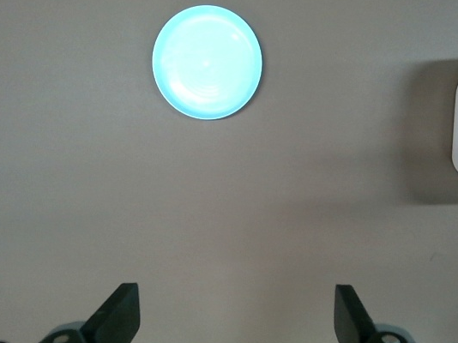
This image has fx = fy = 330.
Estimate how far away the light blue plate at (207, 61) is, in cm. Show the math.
Real size: about 18.6 cm
Edge pixels: (207, 5), (207, 119)
Size in the image = 119 - 5 = 114 px
Distance = focal length * real size / size in the image = 330 * 18.6 / 114 = 53.8 cm
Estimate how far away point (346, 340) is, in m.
0.133
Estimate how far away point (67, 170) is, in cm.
60.5
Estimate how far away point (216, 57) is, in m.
0.564
